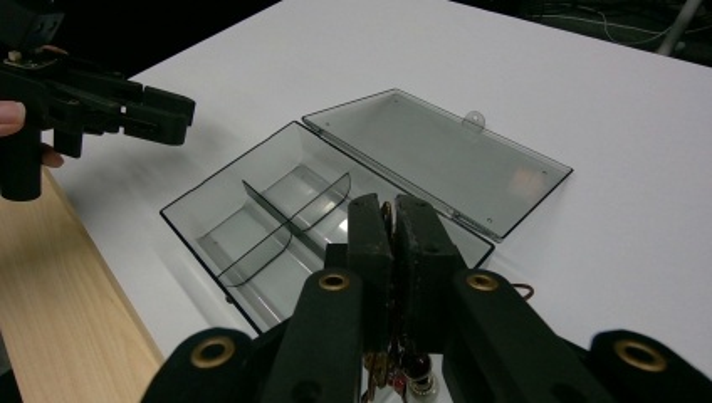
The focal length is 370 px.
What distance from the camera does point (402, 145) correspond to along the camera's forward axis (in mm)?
327

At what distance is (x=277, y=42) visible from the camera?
474mm

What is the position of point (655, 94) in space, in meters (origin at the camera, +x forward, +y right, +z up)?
(0.331, 0.274, 0.097)

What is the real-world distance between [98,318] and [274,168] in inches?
6.94

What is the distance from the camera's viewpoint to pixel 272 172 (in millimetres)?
305

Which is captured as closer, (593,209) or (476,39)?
(593,209)

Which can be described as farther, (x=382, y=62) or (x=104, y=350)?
(x=382, y=62)

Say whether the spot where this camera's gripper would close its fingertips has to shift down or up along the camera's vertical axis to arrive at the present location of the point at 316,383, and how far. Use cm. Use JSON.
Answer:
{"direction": "down", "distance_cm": 1.7}

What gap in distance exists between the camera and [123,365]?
251mm

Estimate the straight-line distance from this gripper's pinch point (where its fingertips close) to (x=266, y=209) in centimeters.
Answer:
18.5

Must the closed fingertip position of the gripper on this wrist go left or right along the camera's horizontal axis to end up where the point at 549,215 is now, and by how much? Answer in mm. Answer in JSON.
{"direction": "right", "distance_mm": 132}

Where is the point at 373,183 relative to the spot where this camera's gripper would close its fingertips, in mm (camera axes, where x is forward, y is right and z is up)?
(149, 4, 19)

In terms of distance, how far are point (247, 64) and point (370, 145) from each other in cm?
22.1

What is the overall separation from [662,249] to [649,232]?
1.4 cm

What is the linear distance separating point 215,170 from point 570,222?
0.968ft

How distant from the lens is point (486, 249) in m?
0.20

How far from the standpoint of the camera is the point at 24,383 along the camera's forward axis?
9.94 inches

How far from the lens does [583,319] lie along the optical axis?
21.6 centimetres

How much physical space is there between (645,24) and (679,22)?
34.4 cm

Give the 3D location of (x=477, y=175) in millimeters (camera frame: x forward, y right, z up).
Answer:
(295, 99, 21)

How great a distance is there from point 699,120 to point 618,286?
7.54 inches

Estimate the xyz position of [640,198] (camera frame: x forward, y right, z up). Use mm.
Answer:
(264, 208, 2)

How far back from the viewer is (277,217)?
0.27 m

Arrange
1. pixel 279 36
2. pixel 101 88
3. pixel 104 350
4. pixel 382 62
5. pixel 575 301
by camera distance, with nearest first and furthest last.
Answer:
pixel 575 301
pixel 104 350
pixel 101 88
pixel 382 62
pixel 279 36

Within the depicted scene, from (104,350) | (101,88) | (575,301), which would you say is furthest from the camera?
(101,88)

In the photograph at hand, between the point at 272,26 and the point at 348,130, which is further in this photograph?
the point at 272,26

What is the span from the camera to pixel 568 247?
24.7 centimetres
